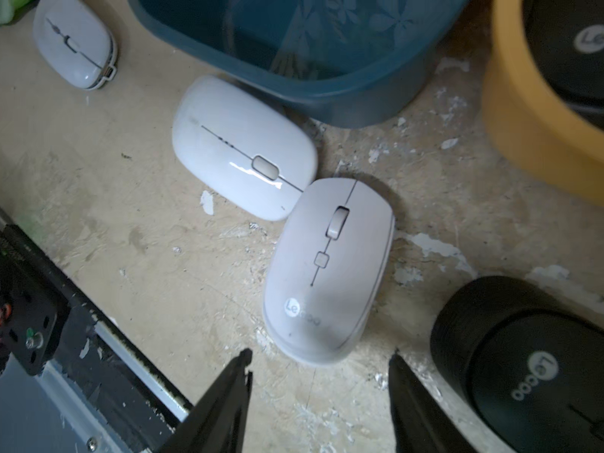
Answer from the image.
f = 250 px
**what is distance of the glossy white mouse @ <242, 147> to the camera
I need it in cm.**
Around 14.5 cm.

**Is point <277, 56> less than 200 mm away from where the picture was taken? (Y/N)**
Y

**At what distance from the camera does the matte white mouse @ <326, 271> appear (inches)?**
Close to 4.9 in.

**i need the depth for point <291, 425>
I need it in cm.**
It's roughly 16.2 cm from the lens.

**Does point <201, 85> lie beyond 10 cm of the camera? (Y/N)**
Y

